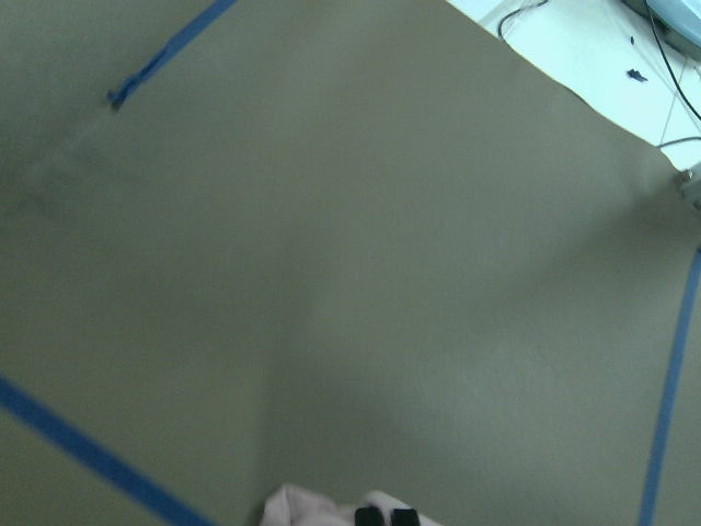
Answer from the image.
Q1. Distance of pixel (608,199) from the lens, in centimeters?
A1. Approximately 40cm.

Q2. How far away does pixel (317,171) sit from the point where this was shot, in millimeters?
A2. The camera is 327mm from pixel (317,171).

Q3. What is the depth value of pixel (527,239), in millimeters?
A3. It's roughly 358mm from the lens.

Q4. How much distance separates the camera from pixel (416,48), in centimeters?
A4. Around 39cm.

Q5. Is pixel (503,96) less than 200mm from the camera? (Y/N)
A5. N

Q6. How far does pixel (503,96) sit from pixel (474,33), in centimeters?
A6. Close to 6cm.

